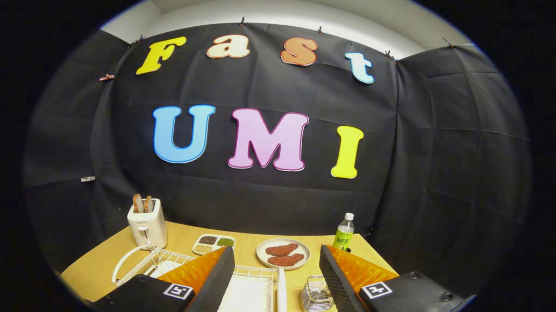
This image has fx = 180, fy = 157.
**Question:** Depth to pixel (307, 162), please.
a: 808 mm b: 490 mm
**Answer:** a

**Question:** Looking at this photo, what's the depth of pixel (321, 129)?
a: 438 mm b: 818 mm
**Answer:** b

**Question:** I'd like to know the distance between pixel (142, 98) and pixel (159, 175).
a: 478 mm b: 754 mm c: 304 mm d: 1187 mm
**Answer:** a

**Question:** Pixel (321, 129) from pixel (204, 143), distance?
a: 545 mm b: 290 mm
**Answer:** a

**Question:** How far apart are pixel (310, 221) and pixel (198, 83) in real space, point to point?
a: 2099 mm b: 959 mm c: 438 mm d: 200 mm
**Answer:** b

